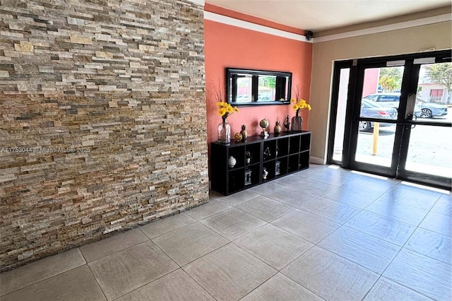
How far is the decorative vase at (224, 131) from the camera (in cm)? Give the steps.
Endpoints: (226, 119), (226, 143)
Physical span: about 36.3 cm
Apparent span = 143 - 119 = 24 px
Focal length: about 250 px
Distance = focal length * physical span / apparent span = 250 * 36.3 / 24 = 378.1 cm
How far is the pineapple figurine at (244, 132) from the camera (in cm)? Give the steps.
Endpoints: (242, 124), (245, 140)
Physical span: about 24.2 cm
Apparent span = sqrt((245 - 242)^2 + (140 - 124)^2) = 16 px
Distance = focal length * physical span / apparent span = 250 * 24.2 / 16 = 378.1 cm
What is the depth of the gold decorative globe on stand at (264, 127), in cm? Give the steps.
Endpoints: (264, 118), (264, 138)
Physical span: about 33.7 cm
Apparent span = 138 - 118 = 20 px
Distance = focal length * physical span / apparent span = 250 * 33.7 / 20 = 421.2 cm
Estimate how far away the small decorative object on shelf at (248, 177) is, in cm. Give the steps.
Endpoints: (248, 169), (247, 185)
Physical span: about 25.9 cm
Apparent span = sqrt((248 - 247)^2 + (185 - 169)^2) = 16 px
Distance = focal length * physical span / apparent span = 250 * 25.9 / 16 = 404.7 cm
